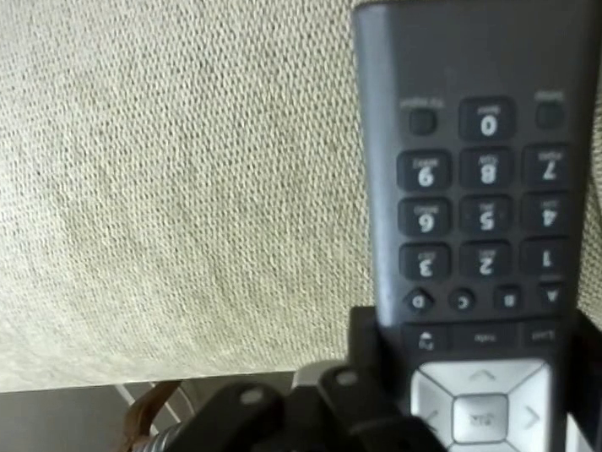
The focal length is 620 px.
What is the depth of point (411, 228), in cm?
13.2
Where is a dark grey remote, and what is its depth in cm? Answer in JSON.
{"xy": [477, 65], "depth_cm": 11.9}
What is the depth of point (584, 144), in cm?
12.5
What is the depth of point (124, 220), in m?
0.299
